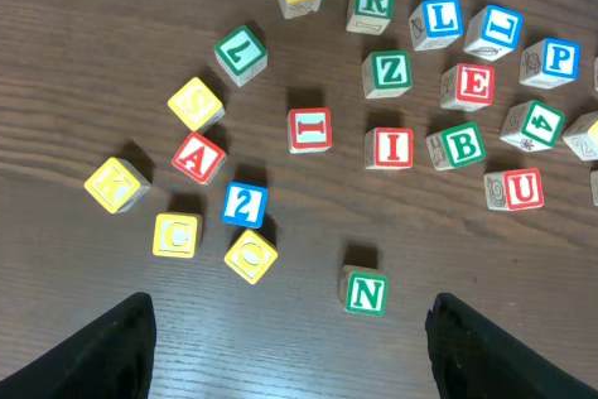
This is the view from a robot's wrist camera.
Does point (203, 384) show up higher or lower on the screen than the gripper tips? lower
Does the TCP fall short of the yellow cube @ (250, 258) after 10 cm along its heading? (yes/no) yes
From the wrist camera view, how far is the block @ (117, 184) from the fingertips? 23.6 cm
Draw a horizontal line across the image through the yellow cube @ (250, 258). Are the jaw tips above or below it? below
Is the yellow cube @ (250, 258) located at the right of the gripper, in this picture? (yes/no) no
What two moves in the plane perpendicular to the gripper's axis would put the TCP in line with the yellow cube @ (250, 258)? 2.7 cm left; 11.7 cm down
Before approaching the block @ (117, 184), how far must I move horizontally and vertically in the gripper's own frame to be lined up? 12.3 cm left; 6.6 cm down
